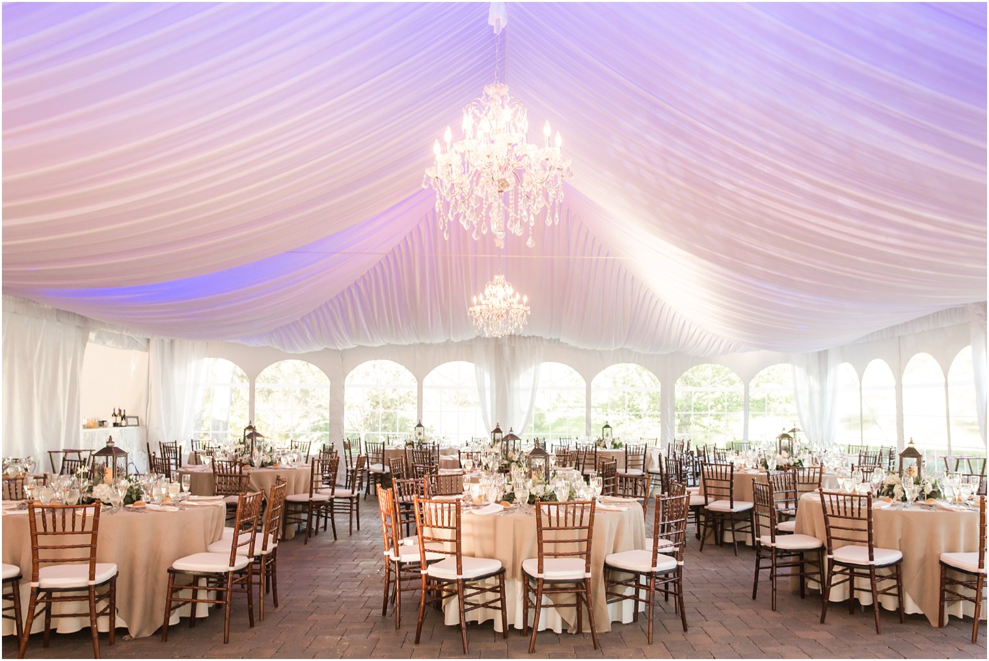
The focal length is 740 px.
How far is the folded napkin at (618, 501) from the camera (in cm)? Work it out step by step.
Endpoints: (599, 498), (640, 502)
Physical size: about 34.0 cm
Size in pixels = sqrt((640 - 599)^2 + (502 - 498)^2) = 41 px
Depth = focal length * physical size / size in pixels = 740 * 34.0 / 41 = 613.7 cm
